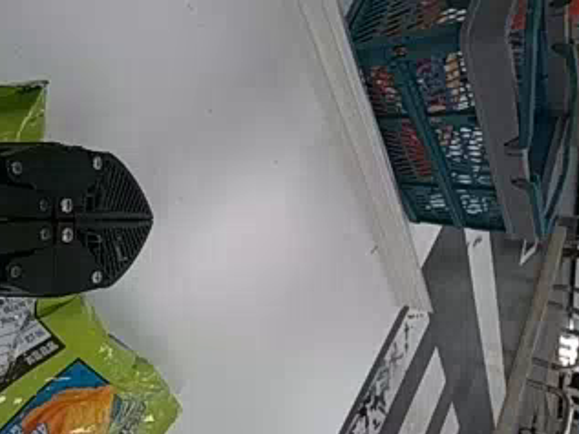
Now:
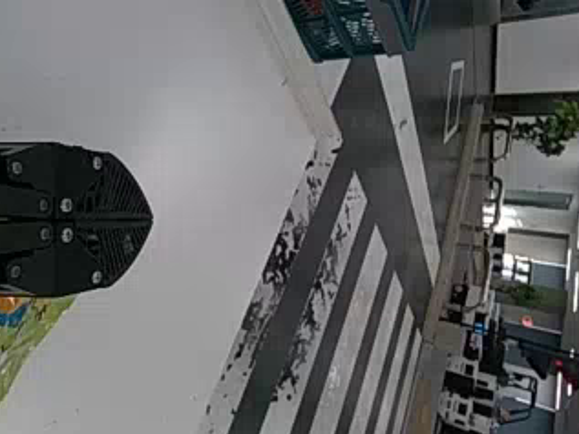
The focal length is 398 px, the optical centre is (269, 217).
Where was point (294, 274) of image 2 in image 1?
hidden
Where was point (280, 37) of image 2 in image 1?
[378, 202]
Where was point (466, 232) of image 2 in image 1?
[539, 367]
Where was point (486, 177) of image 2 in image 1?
[566, 308]
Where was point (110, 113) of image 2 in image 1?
[150, 318]
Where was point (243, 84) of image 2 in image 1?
[326, 257]
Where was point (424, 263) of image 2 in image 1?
[487, 395]
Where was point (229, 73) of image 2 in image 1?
[311, 247]
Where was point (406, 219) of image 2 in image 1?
[471, 344]
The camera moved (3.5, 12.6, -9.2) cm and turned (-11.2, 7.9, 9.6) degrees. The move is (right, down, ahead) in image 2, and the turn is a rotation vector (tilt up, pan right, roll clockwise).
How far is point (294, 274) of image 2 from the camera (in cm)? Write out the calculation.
Same point in image 1: hidden, so can't triangulate
Estimated depth ≈ 229.8 cm
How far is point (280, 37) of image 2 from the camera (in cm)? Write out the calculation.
Same point in image 1: (378, 202)
Lens distortion: small
Corrected for the turn = (378, 202) rotated by (11.2, -7.9, -9.6) degrees = (313, 111)
Parallax in y = 111 - 37 = 74 px
Pixels from centre = 111 - 217 = -106 px
Depth = (focal length × move down - pixels from centre × move ahead) / parallax = (398 × 12.6 - (-106) × (-9.2)) / 74 = (5014.8 - 975.2) / 74 = 4039.6 / 74 = 54.6 cm
